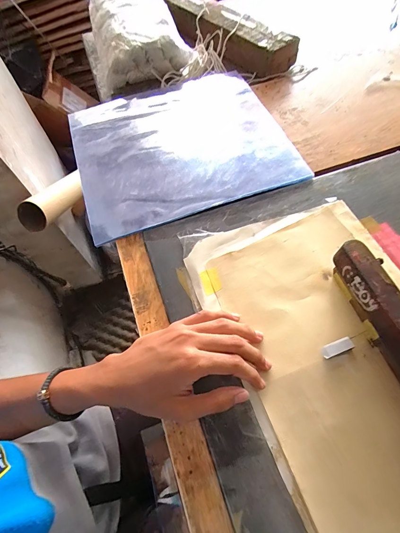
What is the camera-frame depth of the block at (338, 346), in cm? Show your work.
Edges: (322, 354), (352, 341)
True span across the view ≈ 3.3 cm
Span in pixels = √((352 − 322)² + (354 − 341)²) = 33 px
Focal length ≈ 290 px
Distance from the camera = focal length × true span / span in pixels = 290 × 3.3 / 33 = 29.0 cm
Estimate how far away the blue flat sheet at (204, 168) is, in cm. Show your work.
Edges: (86, 213), (295, 147)
True span across the view ≈ 33.5 cm
Span in pixels = √((295 − 86)² + (213 − 147)²) = 219 px
Distance from the camera = focal length × true span / span in pixels = 290 × 33.5 / 219 = 44.4 cm
